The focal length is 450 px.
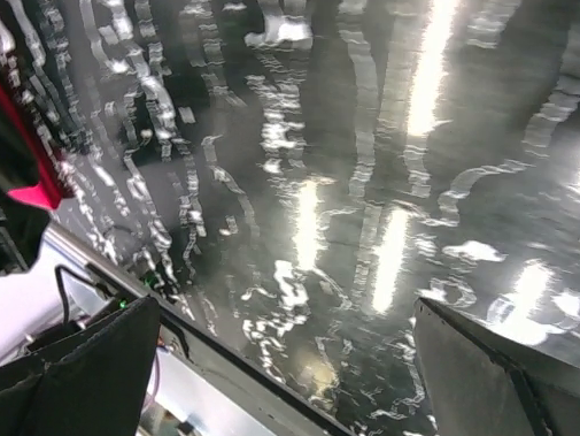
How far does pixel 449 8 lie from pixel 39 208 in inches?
13.95

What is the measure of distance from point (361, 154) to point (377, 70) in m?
0.04

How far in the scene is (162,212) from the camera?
389 mm

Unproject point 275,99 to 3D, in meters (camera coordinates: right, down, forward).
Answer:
(-0.007, -0.058, 0.226)

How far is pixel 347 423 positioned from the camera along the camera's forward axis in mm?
415

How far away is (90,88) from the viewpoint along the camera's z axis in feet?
1.11

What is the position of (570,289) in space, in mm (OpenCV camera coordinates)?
(116, 30, 184)

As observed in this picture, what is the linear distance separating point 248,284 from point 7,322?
27.65 inches

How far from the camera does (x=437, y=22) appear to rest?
0.516ft

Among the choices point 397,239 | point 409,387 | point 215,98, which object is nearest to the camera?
point 397,239

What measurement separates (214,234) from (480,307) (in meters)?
0.20

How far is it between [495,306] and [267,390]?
346mm

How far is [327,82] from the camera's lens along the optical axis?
0.20 metres

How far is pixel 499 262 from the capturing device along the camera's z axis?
0.20 meters

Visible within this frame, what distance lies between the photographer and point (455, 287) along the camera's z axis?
0.22 m

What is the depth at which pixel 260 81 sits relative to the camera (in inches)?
8.87

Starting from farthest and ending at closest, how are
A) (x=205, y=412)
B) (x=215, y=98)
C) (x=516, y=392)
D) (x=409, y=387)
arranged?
(x=205, y=412), (x=409, y=387), (x=215, y=98), (x=516, y=392)

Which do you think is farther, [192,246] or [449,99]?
[192,246]

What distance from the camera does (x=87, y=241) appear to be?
0.59 meters

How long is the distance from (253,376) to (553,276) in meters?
0.39

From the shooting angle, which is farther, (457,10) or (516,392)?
(457,10)

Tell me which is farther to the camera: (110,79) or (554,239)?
(110,79)

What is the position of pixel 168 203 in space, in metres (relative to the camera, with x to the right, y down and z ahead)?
(-0.100, -0.012, 0.372)
